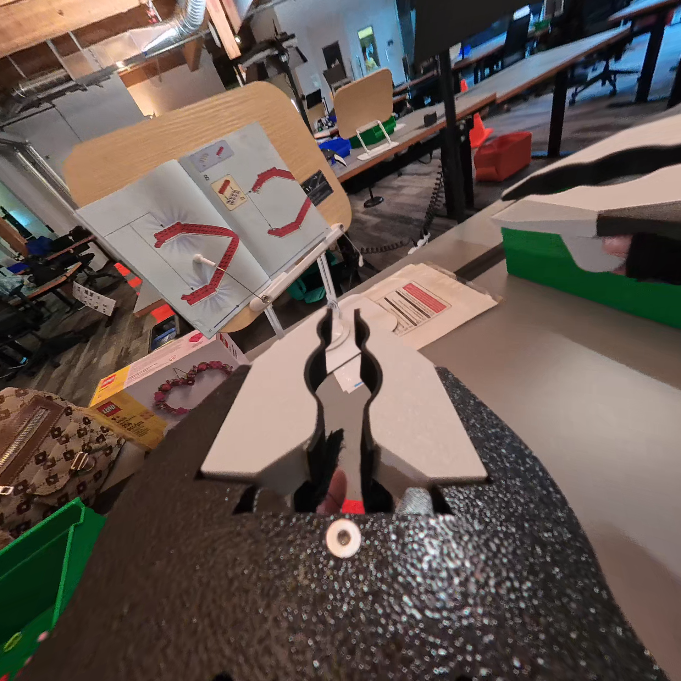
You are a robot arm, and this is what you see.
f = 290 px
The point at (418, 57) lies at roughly 17.4 inches from the camera.
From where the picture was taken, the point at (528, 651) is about 1.5 inches away.
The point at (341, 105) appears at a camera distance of 59.4 inches.
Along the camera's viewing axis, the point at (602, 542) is 9.0 inches out.
